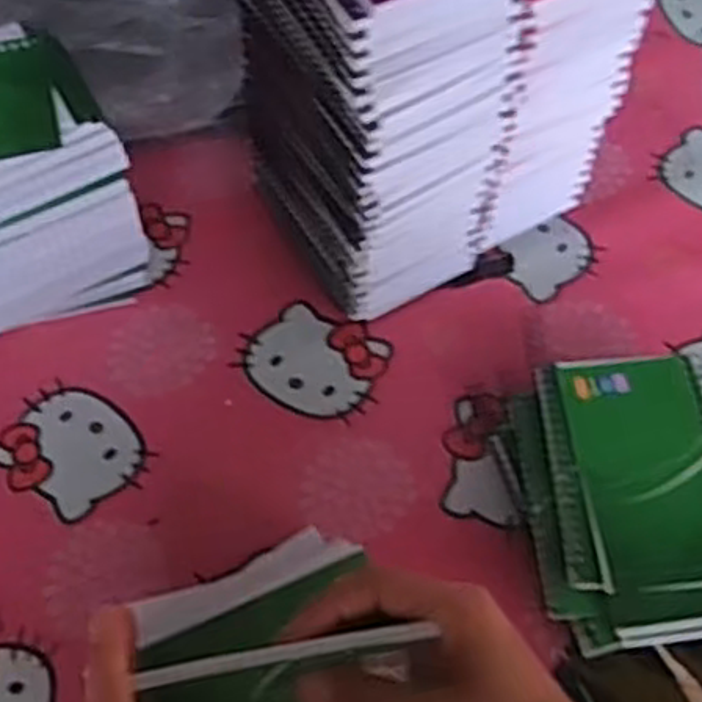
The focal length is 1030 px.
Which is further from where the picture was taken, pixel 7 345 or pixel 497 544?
pixel 7 345

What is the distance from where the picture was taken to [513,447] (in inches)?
24.34

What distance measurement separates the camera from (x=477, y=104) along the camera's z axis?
0.517 m

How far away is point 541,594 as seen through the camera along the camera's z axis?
58.3cm

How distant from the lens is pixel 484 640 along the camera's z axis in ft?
1.407

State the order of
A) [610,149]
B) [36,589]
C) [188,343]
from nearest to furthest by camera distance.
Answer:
[36,589] < [188,343] < [610,149]

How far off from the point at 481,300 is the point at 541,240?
0.218ft

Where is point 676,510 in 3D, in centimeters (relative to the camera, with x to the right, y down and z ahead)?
(17.5, 8.5, 56.4)

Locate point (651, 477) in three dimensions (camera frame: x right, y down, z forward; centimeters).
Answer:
(16.4, 6.8, 57.2)

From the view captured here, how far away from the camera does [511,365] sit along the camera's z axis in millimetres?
643

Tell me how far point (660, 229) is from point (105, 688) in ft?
1.606

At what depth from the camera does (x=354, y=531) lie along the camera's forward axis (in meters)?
0.606

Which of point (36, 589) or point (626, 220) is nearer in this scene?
point (36, 589)

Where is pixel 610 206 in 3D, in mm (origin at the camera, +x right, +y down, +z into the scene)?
(181, -102, 716)

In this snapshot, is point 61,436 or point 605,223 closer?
point 61,436

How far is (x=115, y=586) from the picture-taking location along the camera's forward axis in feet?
1.938

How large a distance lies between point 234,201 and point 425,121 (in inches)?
9.80

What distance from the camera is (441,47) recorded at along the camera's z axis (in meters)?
0.464

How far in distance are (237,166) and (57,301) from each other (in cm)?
16.6

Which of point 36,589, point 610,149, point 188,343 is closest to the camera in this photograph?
point 36,589

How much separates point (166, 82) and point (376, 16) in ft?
0.964

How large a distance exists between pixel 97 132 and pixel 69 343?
169 millimetres

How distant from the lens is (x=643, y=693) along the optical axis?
0.572 meters
